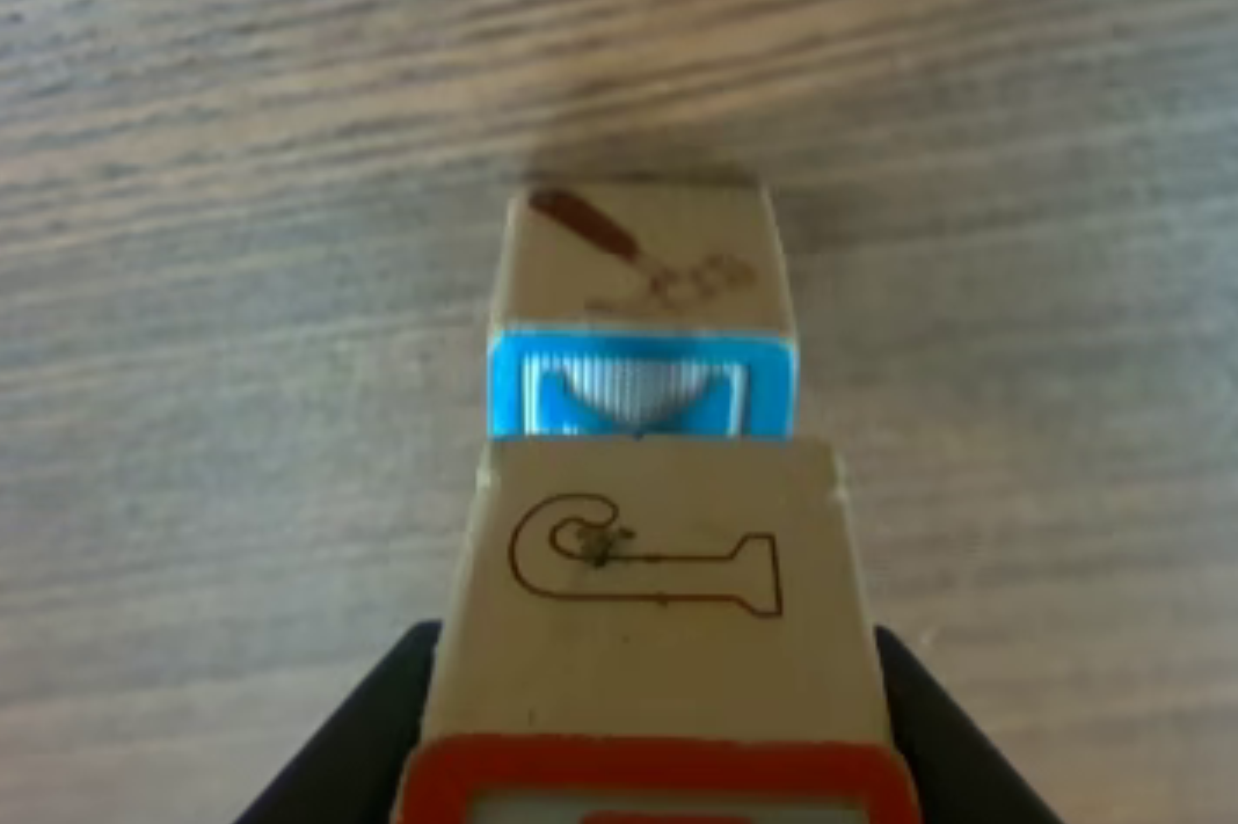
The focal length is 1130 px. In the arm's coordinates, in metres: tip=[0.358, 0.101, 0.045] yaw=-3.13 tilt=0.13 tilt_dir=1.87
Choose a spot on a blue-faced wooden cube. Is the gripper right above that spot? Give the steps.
Blue-faced wooden cube: pixel (641, 325)
Going straight down, the gripper lands at: (643, 313)
Gap right in the picture: about -0.001 m
Gap up in the picture: about 0.018 m
Picture right, in the arm's axes = (cos(yaw), sin(yaw)) = (cos(-3.13), sin(-3.13)) = (-1.000, -0.012)
Picture up, in the arm's axes = (-sin(yaw), cos(yaw)) = (0.012, -1.000)
Move = gap right * picture right + gap up * picture up = -0.001 * (-1.000, -0.012) + 0.018 * (0.012, -1.000) = (0.001, -0.018) m
Goal = tip + move = (0.358, 0.101) + (0.001, -0.018) = (0.359, 0.083) m
Distance to move = sqrt(0.001^2 + (-0.018)^2) = 0.018 m
Lined up (within 0.02 m)? 0.018 < 0.02, so yes
